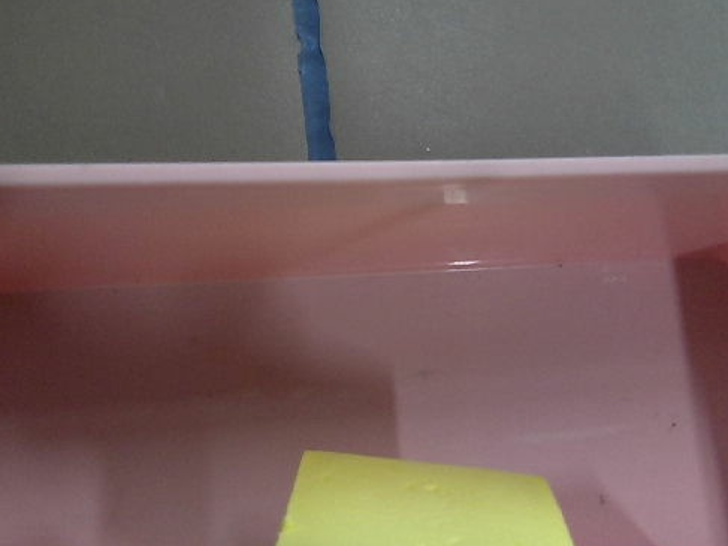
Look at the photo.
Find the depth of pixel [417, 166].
145 mm
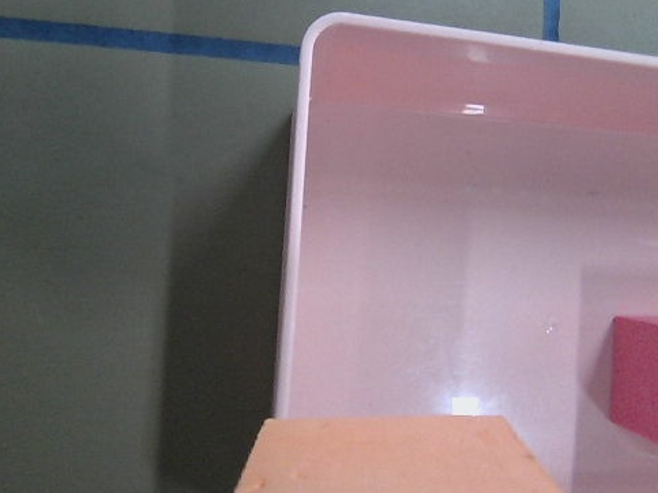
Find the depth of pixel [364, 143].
332 mm
